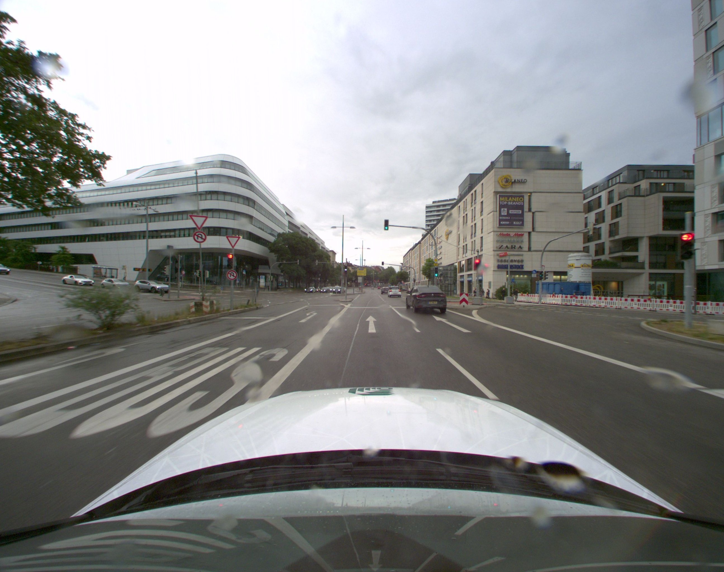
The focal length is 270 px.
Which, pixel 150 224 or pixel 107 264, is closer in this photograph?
pixel 150 224

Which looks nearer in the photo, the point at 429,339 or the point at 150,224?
the point at 429,339

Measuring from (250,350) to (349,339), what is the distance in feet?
8.94

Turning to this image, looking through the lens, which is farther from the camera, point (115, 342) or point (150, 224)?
point (150, 224)

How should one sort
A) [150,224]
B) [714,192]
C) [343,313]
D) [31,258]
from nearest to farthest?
[343,313] → [714,192] → [150,224] → [31,258]

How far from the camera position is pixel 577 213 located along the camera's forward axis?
4409cm

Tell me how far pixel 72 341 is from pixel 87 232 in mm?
85339

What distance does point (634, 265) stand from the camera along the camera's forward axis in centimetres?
4441

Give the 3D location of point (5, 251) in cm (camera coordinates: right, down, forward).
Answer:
(-9394, -838, 7041)

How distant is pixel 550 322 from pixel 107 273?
88776mm

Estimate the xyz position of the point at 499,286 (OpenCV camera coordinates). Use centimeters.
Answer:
(2167, 41, 4437)

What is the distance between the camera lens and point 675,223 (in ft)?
147

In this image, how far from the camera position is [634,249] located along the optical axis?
45387mm

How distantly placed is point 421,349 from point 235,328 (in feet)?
23.1

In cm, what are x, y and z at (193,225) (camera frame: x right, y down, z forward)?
(-839, -282, 1309)

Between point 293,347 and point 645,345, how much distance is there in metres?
8.83

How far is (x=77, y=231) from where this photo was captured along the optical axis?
66872 millimetres

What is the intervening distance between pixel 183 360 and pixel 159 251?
72310 mm

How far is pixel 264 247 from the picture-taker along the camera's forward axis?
69.3 metres

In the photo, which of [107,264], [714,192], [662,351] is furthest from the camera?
[107,264]

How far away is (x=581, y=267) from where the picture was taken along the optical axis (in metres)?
33.2

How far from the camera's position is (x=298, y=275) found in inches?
2799

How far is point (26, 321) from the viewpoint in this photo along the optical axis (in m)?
12.3
